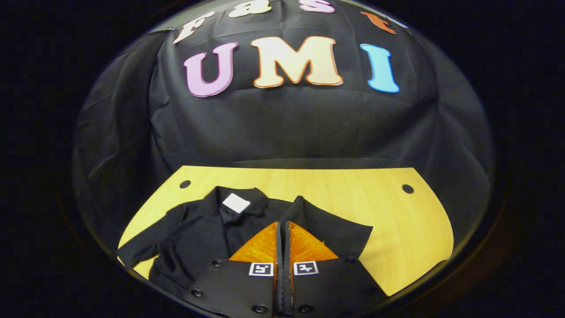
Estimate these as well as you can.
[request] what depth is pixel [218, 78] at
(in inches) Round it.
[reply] 18 inches.
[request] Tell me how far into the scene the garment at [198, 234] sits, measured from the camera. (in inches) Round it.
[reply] 11 inches.
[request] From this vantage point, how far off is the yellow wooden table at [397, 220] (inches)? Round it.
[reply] 10 inches.
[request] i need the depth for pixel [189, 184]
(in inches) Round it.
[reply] 18 inches.
